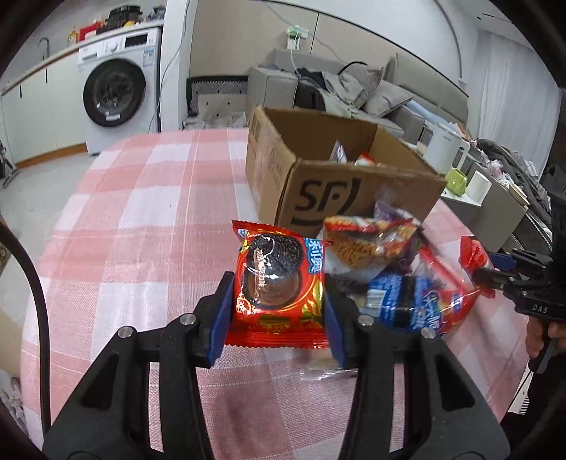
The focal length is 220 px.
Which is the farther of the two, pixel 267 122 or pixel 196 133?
pixel 196 133

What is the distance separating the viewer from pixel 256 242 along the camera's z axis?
0.412 ft

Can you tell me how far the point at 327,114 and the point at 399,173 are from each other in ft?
0.632

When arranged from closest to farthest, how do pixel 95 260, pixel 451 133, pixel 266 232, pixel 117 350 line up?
pixel 117 350 → pixel 266 232 → pixel 95 260 → pixel 451 133

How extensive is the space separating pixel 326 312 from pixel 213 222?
0.765 feet

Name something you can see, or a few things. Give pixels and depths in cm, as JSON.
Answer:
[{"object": "noodle bag", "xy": [368, 241], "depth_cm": 18.2}, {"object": "pink checked table", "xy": [142, 219], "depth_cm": 27.4}, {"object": "blue pack", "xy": [400, 301], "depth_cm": 16.5}, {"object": "red cookie pack", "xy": [279, 280], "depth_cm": 11.1}, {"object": "open cardboard box", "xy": [340, 177], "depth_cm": 19.7}, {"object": "washing machine", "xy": [117, 92], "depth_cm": 120.3}]

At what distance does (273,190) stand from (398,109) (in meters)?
2.702

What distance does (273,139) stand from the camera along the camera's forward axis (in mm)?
224

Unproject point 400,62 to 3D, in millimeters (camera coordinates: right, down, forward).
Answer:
(1815, -2394, 2189)

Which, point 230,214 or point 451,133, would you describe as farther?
point 451,133

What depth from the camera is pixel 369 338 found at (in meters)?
0.066

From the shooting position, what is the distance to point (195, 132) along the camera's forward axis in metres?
0.534

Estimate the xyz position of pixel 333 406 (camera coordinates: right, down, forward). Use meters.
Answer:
(0.050, 0.166, 0.141)

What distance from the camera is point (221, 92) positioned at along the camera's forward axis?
7.192 ft

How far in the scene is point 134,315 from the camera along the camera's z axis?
0.174m

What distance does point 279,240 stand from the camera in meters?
0.126

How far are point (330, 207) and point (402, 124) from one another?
2542 mm

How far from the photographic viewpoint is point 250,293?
0.347 feet
